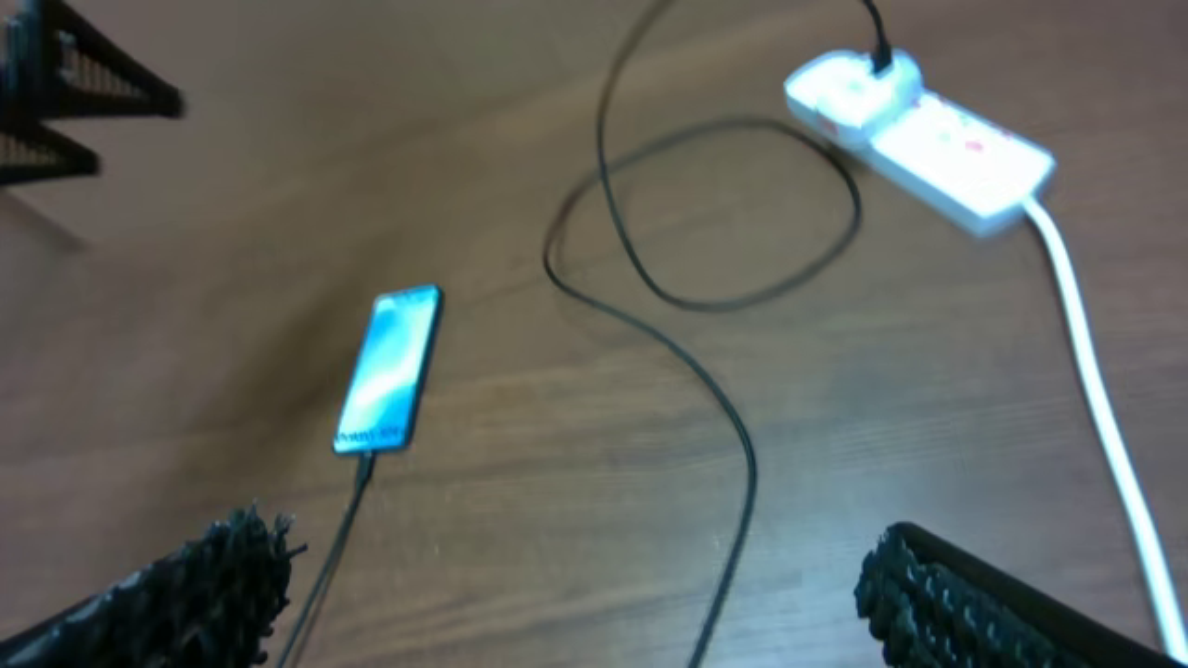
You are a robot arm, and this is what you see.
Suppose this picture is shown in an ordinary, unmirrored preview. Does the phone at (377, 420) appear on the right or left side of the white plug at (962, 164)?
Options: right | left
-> left
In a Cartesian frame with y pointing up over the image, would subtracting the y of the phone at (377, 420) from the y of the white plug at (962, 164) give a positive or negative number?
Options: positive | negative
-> positive
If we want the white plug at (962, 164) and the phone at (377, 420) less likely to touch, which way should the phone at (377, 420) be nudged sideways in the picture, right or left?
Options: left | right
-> left
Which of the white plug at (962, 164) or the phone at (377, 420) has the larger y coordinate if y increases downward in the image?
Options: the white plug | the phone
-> the phone
